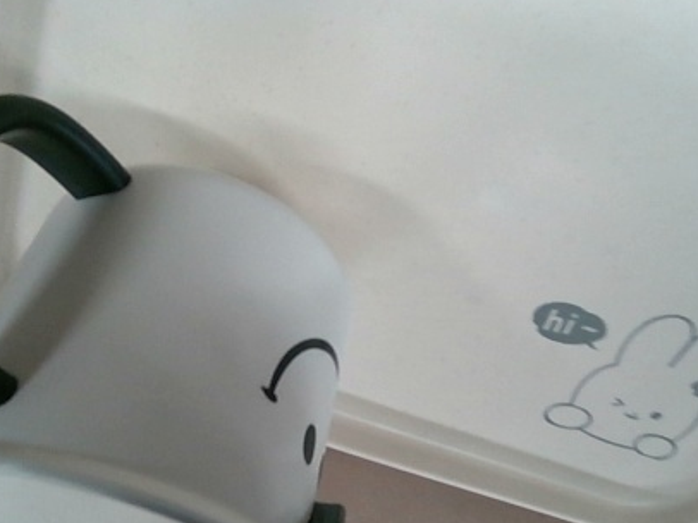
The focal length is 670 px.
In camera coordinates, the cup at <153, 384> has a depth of 12.1 centimetres.
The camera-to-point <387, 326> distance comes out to 23.8 centimetres.
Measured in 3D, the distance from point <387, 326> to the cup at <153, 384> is 12.7 centimetres.
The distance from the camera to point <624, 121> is 20.0 centimetres.
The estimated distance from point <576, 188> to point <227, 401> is 13.5 centimetres.
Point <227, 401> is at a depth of 12.9 centimetres.
